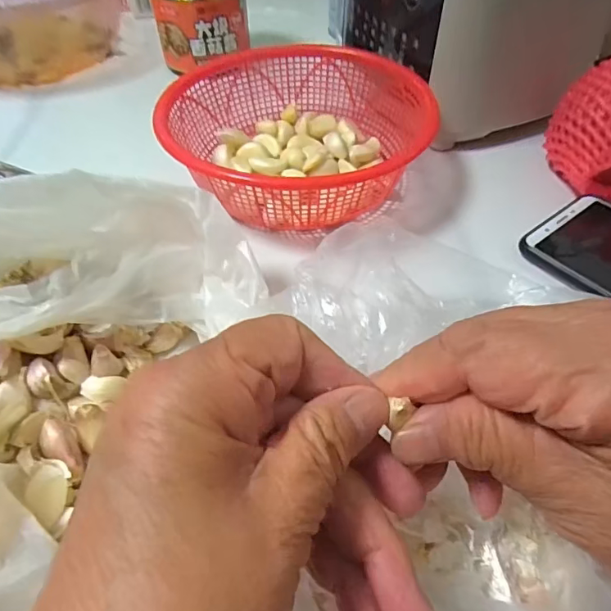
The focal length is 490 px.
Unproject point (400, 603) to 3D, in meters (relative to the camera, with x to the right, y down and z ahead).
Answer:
(0.025, 0.076, 0.125)

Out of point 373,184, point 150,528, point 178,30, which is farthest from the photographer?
point 178,30

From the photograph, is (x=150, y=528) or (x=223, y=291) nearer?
(x=150, y=528)

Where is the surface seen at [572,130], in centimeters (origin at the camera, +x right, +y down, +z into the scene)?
(17.1, -11.2, 31.3)

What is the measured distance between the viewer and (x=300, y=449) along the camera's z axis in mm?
120

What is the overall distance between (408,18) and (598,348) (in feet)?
0.963

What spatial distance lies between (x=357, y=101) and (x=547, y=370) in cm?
30.9

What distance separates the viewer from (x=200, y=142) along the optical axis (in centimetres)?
35.0

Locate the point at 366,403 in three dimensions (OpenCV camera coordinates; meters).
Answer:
(0.017, 0.028, 0.138)

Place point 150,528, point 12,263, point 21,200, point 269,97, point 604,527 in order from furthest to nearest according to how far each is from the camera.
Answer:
1. point 269,97
2. point 12,263
3. point 21,200
4. point 604,527
5. point 150,528

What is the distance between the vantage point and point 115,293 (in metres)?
0.224

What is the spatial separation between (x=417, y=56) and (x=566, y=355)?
28.3cm

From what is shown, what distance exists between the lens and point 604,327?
12.1 centimetres

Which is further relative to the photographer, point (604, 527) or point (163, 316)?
point (163, 316)

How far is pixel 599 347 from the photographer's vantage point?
11.6 cm

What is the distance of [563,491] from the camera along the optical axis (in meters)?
0.126

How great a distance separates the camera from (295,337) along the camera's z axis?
136mm

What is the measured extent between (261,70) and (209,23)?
0.322ft

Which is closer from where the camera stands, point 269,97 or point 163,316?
point 163,316

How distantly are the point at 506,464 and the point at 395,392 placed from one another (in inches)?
1.37

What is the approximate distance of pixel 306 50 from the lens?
0.359m

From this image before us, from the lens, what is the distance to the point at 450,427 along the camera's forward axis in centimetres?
13.6

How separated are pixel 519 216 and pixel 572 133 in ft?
0.207
